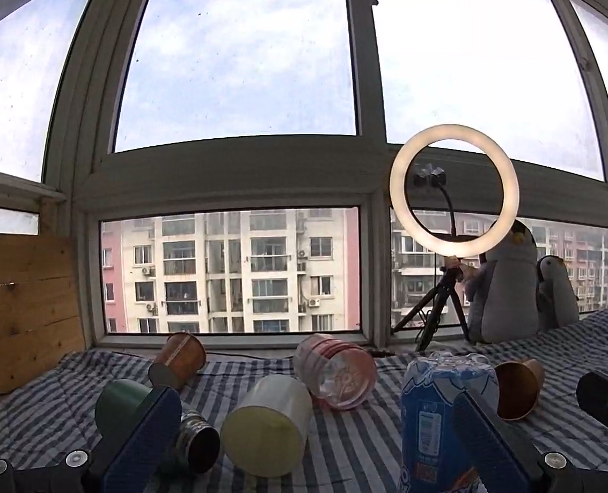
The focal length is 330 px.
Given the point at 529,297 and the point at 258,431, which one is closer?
the point at 258,431

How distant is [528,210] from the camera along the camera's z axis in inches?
29.00

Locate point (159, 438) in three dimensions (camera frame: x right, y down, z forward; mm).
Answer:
(-46, 58, 82)

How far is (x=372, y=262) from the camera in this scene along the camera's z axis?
724 millimetres

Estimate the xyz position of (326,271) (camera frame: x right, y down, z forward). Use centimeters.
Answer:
(5.2, 5.9, 76.9)

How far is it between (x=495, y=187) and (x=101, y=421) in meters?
0.862

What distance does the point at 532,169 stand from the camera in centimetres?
73.7

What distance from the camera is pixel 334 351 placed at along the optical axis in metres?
0.386

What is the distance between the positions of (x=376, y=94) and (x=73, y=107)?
77.0 centimetres

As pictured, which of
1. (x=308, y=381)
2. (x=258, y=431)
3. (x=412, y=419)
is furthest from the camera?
(x=308, y=381)

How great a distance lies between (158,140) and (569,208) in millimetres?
1132

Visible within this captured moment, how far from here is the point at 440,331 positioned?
72.5 centimetres

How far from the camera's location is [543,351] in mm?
513

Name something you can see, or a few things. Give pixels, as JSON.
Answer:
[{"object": "green flask", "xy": [133, 408]}]

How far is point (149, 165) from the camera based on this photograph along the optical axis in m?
0.693

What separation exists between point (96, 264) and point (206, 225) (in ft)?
1.015

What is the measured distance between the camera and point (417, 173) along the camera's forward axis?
0.672 meters

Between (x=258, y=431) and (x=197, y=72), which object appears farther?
(x=197, y=72)
